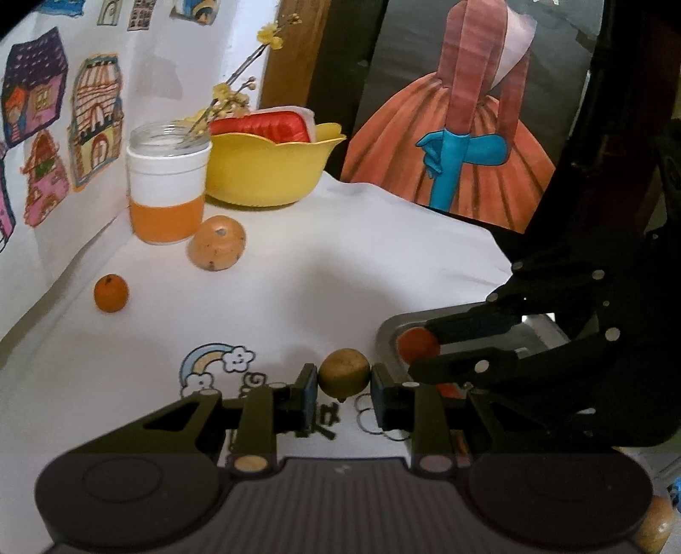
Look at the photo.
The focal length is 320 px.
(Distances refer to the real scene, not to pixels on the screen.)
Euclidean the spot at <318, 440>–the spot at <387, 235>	28.0 cm.
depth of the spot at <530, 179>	73.7 cm.
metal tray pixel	<390, 330>
